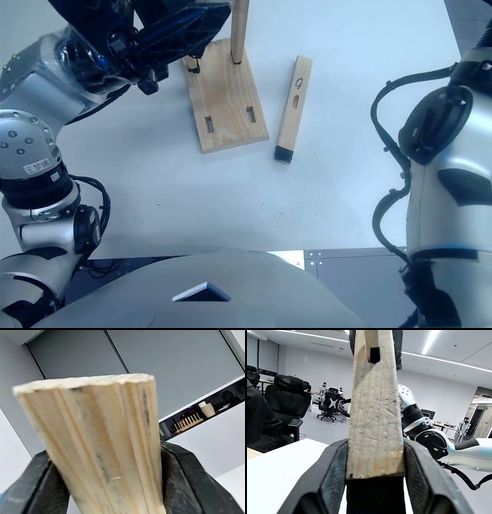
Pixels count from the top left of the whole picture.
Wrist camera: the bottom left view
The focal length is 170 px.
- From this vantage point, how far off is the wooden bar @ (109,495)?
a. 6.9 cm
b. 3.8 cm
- a
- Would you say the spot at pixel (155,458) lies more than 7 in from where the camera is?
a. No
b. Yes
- a
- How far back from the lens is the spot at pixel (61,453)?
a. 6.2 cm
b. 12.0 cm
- a
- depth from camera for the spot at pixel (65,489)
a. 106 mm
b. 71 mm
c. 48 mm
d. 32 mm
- b
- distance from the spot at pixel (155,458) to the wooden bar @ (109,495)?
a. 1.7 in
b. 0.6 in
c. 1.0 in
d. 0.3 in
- c
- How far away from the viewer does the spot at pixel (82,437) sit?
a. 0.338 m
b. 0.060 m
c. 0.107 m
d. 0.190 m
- b
